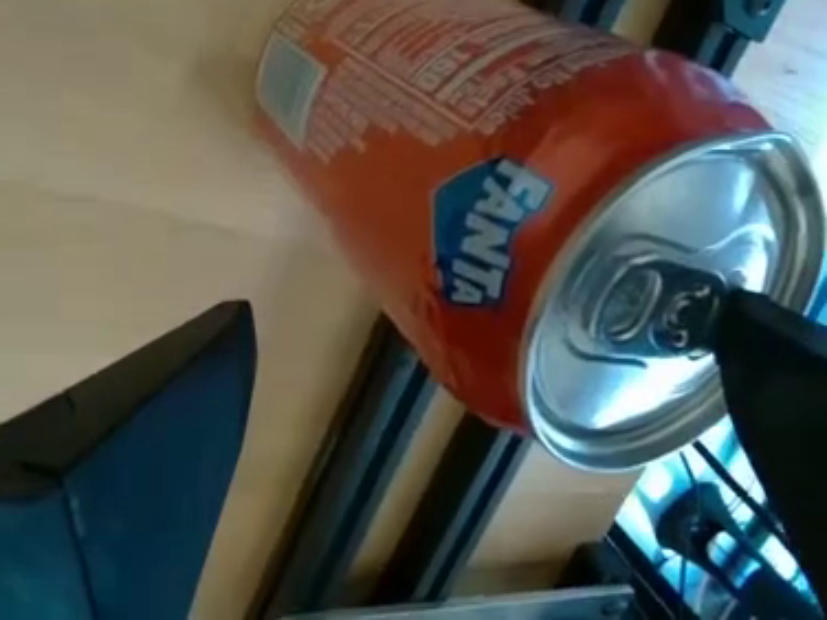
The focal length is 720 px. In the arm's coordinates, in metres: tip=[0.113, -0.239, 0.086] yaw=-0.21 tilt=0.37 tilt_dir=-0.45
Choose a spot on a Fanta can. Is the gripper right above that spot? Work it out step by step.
Fanta can: at (524, 258)
Spot straight below the gripper: (479, 344)
Error right in the image ≈ 0.001 m
Error up in the image ≈ 0.021 m
Image right, in the arm's axes = (cos(yaw), sin(yaw)) = (cos(-0.21), sin(-0.21)) = (0.978, -0.208)
Image up, in the arm's axes = (-sin(yaw), cos(yaw)) = (0.208, 0.978)
Move = error right × image right + error up × image up = 0.001 × (0.978, -0.208) + 0.021 × (0.208, 0.978) = (0.005, 0.020) m
Goal = tip + move = (0.113, -0.239) + (0.005, 0.020) = (0.118, -0.219) m
Length of the move = √(0.005² + 0.020²) = 0.021 m
Lined up (within 0.02 m)? 0.021 ≥ 0.02, so no
